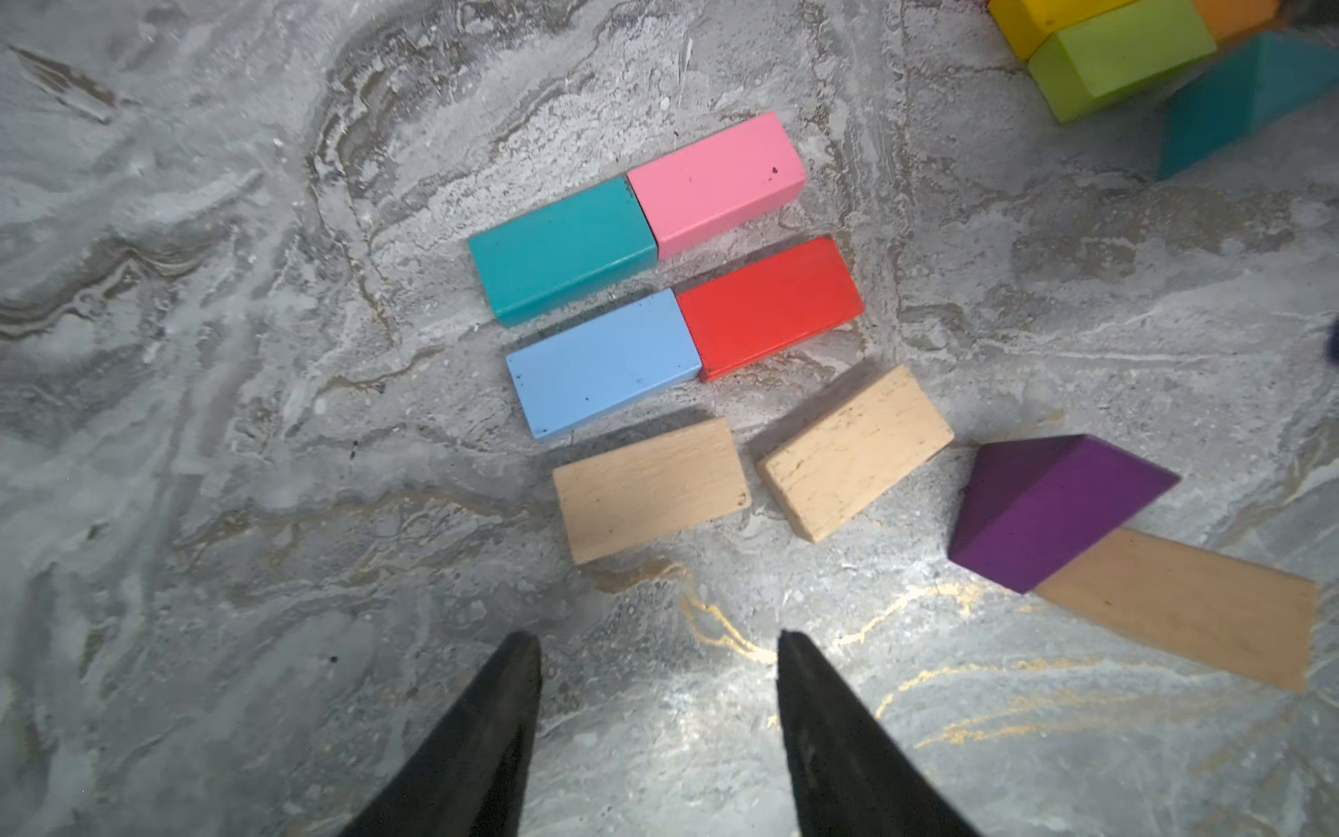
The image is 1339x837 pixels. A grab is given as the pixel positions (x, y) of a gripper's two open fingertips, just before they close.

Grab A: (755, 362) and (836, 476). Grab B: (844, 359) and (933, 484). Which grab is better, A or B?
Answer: B

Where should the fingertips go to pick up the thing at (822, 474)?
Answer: [[803, 386], [890, 520]]

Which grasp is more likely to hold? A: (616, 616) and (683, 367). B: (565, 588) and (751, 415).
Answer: B

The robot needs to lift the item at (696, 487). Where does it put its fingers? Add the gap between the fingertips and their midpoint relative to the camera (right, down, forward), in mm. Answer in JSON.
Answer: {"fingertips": [[547, 559], [749, 418]], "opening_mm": 82, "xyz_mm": [-3, 29, 160]}

